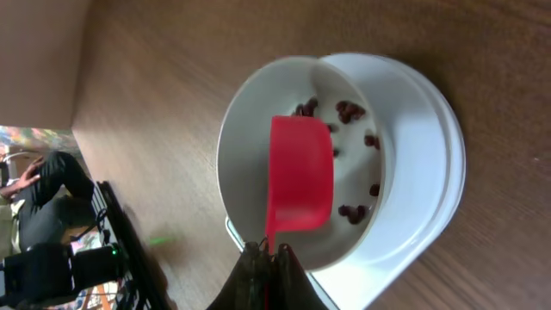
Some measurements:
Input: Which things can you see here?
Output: I can see a red scoop-like utensil, a white bowl, small dark brown pieces, a flat white object under the bowl, black gripper tips, a brown table and part of a seated person.
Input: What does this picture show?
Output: A black gripper holds a red scoop-like utensil over a white bowl with some small dark brown pieces in it, on a brown table.
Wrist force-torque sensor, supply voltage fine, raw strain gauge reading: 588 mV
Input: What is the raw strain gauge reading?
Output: The raw strain gauge reading is 588 mV.
Input: Where along the depth axis is the point at <235, 254>, counting from the camera?
Output: ~12.6 in
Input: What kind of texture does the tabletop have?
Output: The tabletop has a brown wood-grain look.
